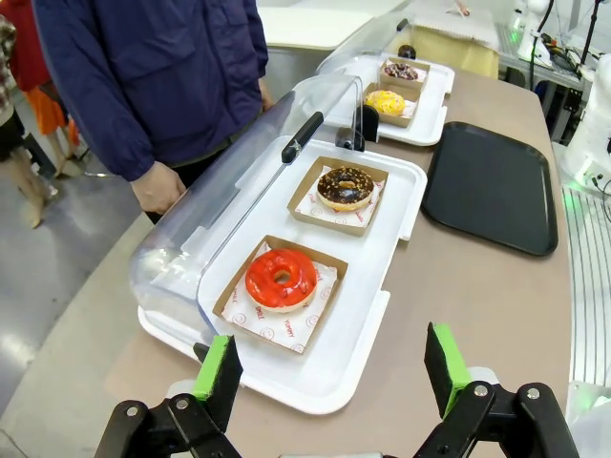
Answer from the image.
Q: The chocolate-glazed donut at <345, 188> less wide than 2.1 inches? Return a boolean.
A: False
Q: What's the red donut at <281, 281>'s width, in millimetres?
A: 92 millimetres.
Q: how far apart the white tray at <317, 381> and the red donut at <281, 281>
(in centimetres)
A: 14.7 centimetres.
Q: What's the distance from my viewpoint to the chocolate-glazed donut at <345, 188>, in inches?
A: 21.5 inches.
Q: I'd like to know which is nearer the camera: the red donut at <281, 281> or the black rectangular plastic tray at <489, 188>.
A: The red donut.
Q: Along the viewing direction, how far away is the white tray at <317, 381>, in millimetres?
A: 386 millimetres.
